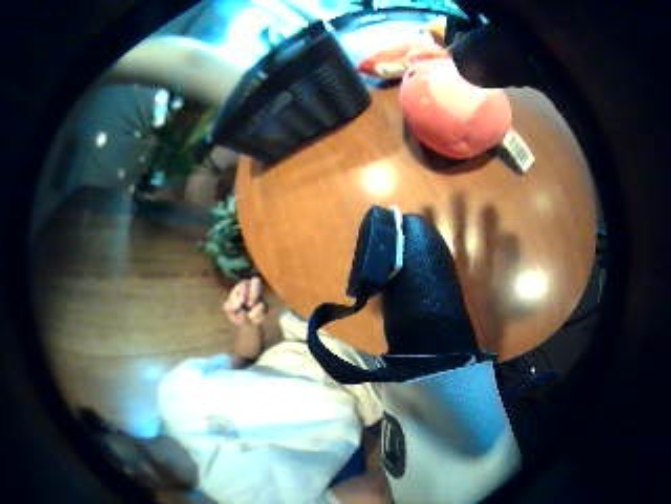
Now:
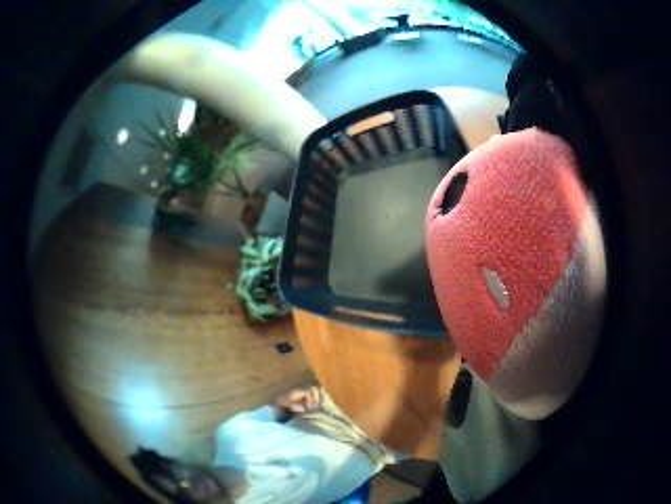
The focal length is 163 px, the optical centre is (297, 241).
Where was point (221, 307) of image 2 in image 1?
[194, 271]
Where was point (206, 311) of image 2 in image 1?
[179, 274]
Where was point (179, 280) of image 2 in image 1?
[153, 250]
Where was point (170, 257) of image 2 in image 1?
[149, 235]
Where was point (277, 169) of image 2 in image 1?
hidden
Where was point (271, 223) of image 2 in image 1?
hidden
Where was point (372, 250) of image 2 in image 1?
hidden
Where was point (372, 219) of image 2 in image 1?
hidden
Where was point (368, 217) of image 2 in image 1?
hidden
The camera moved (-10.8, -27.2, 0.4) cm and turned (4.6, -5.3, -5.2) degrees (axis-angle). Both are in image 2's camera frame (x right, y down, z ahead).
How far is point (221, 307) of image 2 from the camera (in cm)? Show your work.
Match in image 1: (194, 271)
Lens distortion: too large to triangulate
Depth by eye ≈ 116.3 cm
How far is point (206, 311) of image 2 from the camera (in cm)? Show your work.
Match in image 1: (179, 274)
Lens distortion: too large to triangulate
Depth by eye ≈ 104.9 cm
